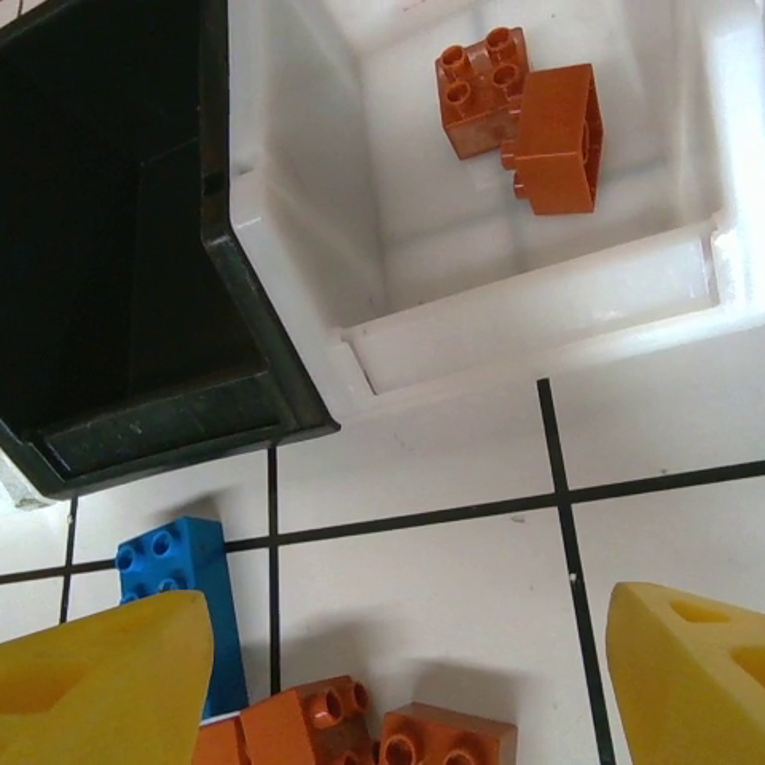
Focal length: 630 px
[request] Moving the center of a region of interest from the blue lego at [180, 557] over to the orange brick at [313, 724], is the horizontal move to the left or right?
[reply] right
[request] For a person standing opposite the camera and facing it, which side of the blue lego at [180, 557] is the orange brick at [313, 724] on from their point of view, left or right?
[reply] left
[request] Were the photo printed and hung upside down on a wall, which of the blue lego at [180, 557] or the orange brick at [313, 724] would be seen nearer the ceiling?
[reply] the orange brick
